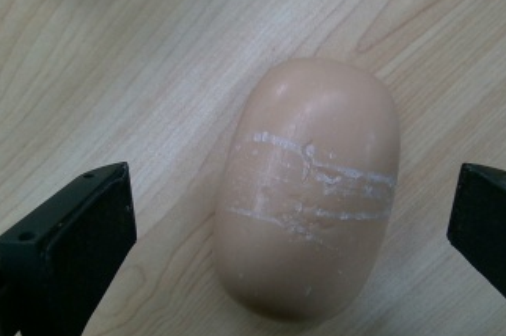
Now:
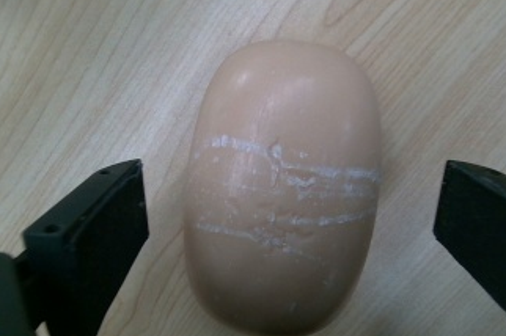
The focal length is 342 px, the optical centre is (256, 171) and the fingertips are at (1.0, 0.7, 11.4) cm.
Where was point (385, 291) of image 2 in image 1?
[389, 295]
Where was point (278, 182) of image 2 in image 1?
[308, 177]
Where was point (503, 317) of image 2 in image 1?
[497, 332]
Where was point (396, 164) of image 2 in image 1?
[409, 178]
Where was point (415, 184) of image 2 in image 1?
[425, 199]
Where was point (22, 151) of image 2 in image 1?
[76, 131]
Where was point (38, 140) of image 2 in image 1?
[92, 122]
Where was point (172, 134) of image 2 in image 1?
[211, 130]
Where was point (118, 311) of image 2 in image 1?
[141, 287]
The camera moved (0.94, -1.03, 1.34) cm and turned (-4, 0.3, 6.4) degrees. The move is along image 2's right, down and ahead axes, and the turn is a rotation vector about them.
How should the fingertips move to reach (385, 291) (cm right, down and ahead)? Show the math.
In image 1: (389, 295)
Lens distortion: small
Corrected for the turn = (389, 295) rotated by (4, -0.3, -6.4) degrees = (396, 253)
Shift in y = 253 - 291 = -38 px
Pixels from centre = 253 - 171 = 82 px
Depth = (focal length * move down - pixels from centre * move ahead) / shift = (342 * (-1.03) - 82 * 1.34) / (-38) = (-352.26 - 109.88) / (-38) = -462.14 / (-38) = 12.2 cm
Right of the camera = (x - centre x) * depth / focal length = (385 - 256) * 12.2 / 342 = 4.6 cm
Down from the camera = (y - centre y) * depth / focal length = (291 - 171) * 12.2 / 342 = 4.3 cm
From the fingertips = (right, down, depth) - fingertips = (4.6, 4.3, 12.2) - (1.0, 0.7, 11.4) = (3.6, 3.6, 0.8) cm
Would the fingertips close on that exact spot? no
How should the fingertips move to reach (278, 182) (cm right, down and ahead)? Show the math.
In image 1: (308, 177)
Lens distortion: small
Corrected for the turn = (308, 177) rotated by (4, -0.3, -6.4) degrees = (305, 147)
Shift in y = 147 - 182 = -35 px
Pixels from centre = 147 - 171 = -24 px
Depth = (focal length * move down - pixels from centre * move ahead) / shift = (342 * (-1.03) - (-24) * 1.34) / (-35) = (-352.26 - (-32.16)) / (-35) = -320.1 / (-35) = 9.1 cm
Right of the camera = (x - centre x) * depth / focal length = (278 - 256) * 9.1 / 342 = 0.6 cm
Down from the camera = (y - centre y) * depth / focal length = (182 - 171) * 9.1 / 342 = 0.3 cm
From the fingertips = (right, down, depth) - fingertips = (0.6, 0.3, 9.1) - (1.0, 0.7, 11.4) = (-0.4, -0.4, -2.3) cm
Would the fingertips close on that exact spot? maybe
